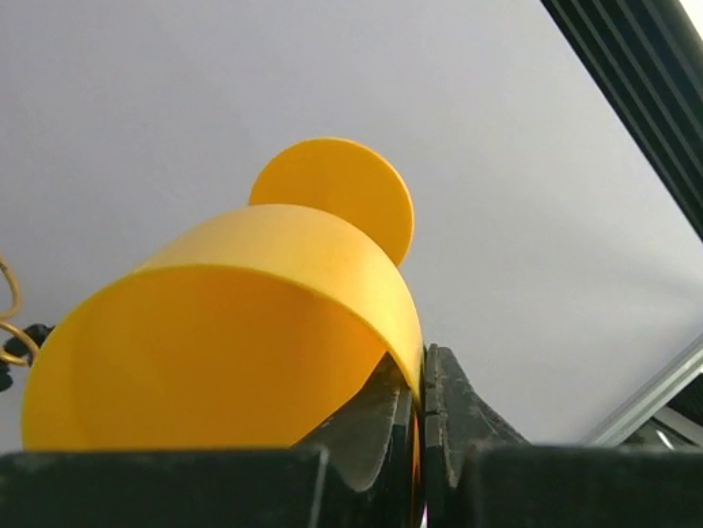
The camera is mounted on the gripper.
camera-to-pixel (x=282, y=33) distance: 0.77 m
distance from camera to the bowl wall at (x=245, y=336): 0.17 m
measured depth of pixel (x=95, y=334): 0.14 m
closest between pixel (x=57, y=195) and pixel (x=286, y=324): Pixel (x=286, y=324)
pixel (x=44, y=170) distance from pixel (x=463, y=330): 0.58 m
